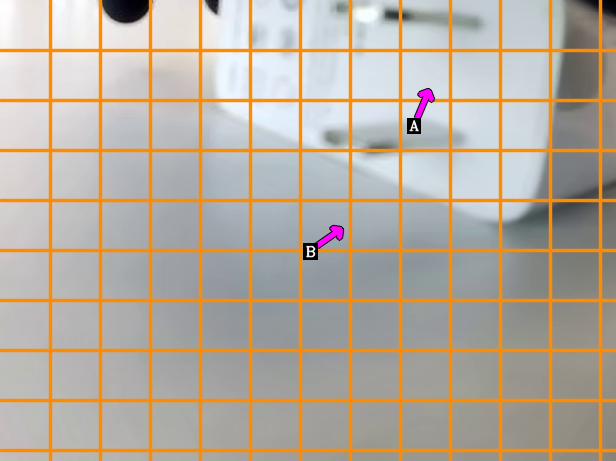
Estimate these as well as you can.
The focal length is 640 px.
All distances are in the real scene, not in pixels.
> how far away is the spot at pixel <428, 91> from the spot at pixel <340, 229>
18 mm
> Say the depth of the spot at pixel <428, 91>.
68 mm
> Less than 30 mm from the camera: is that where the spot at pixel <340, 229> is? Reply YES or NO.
NO
